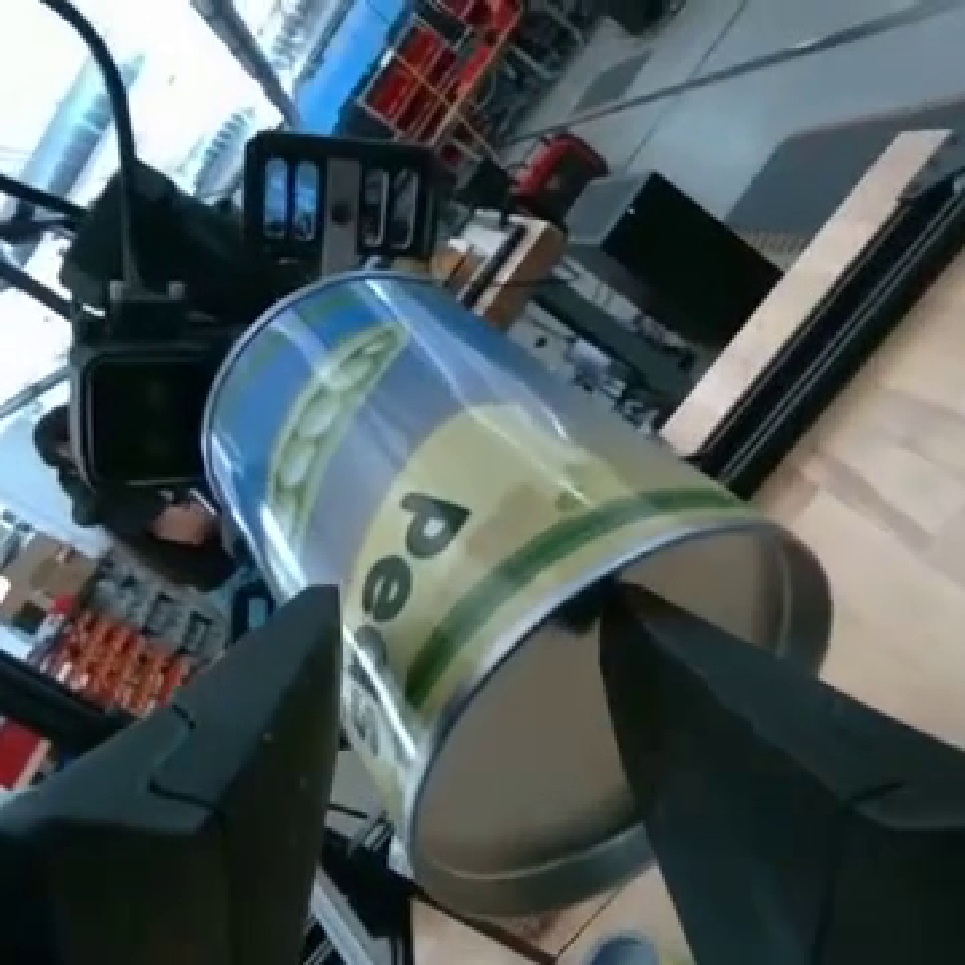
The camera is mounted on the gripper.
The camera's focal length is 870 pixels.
the can left-right offset: left 0.8 cm
the can depth value: 11.8 cm
Fingers up or down in cam image for the can: up
